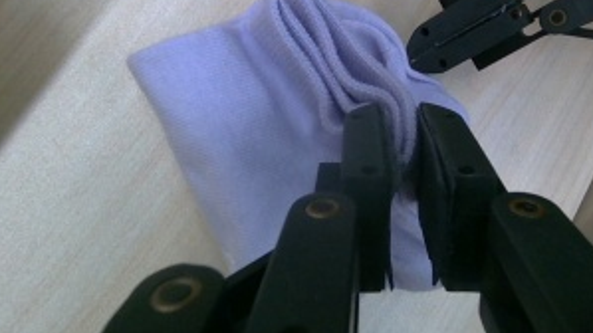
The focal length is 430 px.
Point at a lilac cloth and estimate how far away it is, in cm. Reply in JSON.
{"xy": [252, 84], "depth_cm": 12.2}
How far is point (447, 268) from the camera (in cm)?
7.9
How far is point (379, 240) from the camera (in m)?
0.077
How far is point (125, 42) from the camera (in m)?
0.130
